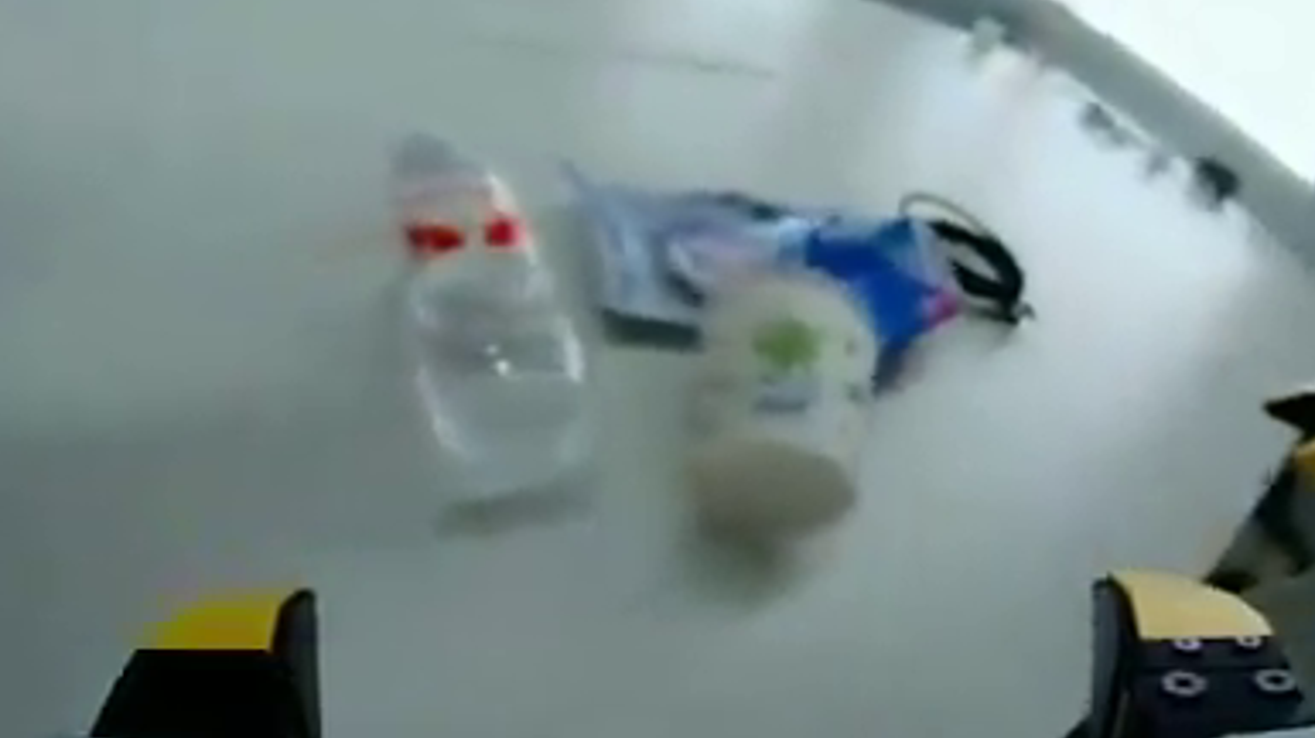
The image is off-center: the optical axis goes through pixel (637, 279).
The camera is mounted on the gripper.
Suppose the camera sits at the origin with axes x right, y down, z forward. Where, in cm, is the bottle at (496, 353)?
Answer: (-6.2, 2.2, 23.2)
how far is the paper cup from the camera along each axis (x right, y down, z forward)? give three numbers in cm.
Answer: (3.4, 2.9, 24.7)
